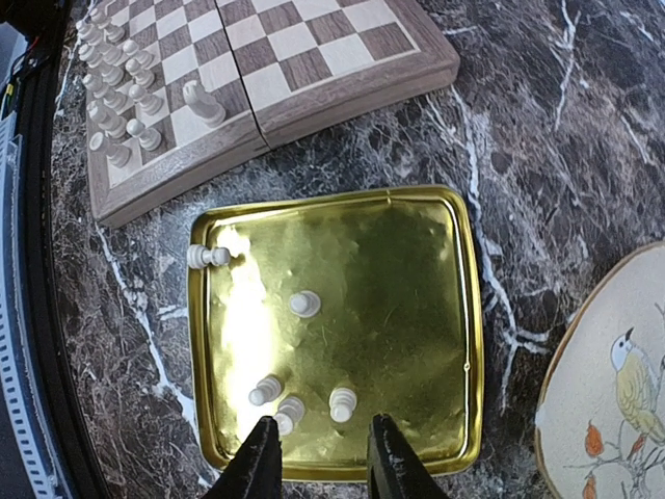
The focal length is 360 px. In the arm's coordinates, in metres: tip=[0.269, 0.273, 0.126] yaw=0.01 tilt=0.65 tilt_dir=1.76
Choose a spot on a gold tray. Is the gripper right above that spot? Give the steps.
Gold tray: pixel (387, 259)
Going straight down, the gripper lands at: (351, 373)
Gap right in the image ≈ 0.023 m
Gap up in the image ≈ 0.069 m
Image right, in the arm's axes = (cos(yaw), sin(yaw)) = (cos(0.01), sin(0.01)) = (1.000, 0.010)
Image up, in the arm's axes = (-sin(yaw), cos(yaw)) = (-0.010, 1.000)
Move = gap right × image right + gap up × image up = 0.023 × (1.000, 0.010) + 0.069 × (-0.010, 1.000) = (0.022, 0.069) m
Target = tip + move = (0.269, 0.273) + (0.022, 0.069) = (0.291, 0.342) m
Distance to move = √(0.022² + 0.069²) = 0.072 m
Lined up (within 0.02 m)? 0.072 ≥ 0.02, so no
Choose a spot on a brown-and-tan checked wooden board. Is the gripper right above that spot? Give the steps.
Brown-and-tan checked wooden board: pixel (292, 68)
Going straight down, the gripper lands at: (351, 373)
Gap right in the image ≈ -0.033 m
Gap up in the image ≈ 0.197 m
Image right, in the arm's axes = (cos(yaw), sin(yaw)) = (cos(0.01), sin(0.01)) = (1.000, 0.010)
Image up, in the arm's axes = (-sin(yaw), cos(yaw)) = (-0.010, 1.000)
Move = gap right × image right + gap up × image up = -0.033 × (1.000, 0.010) + 0.197 × (-0.010, 1.000) = (-0.035, 0.197) m
Target = tip + move = (0.269, 0.273) + (-0.035, 0.197) = (0.234, 0.470) m
Distance to move = √((-0.035)² + 0.197²) = 0.200 m
Lined up (within 0.02 m)? 0.200 ≥ 0.02, so no
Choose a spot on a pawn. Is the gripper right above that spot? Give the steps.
Pawn: pixel (118, 153)
Going straight down, the gripper lands at: (351, 373)
Gap right in the image ≈ -0.161 m
Gap up in the image ≈ 0.146 m
Image right, in the arm's axes = (cos(yaw), sin(yaw)) = (cos(0.01), sin(0.01)) = (1.000, 0.010)
Image up, in the arm's axes = (-sin(yaw), cos(yaw)) = (-0.010, 1.000)
Move = gap right × image right + gap up × image up = -0.161 × (1.000, 0.010) + 0.146 × (-0.010, 1.000) = (-0.162, 0.144) m
Target = tip + move = (0.269, 0.273) + (-0.162, 0.144) = (0.107, 0.417) m
Distance to move = √((-0.162)² + 0.144²) = 0.217 m
Lined up (within 0.02 m)? 0.217 ≥ 0.02, so no
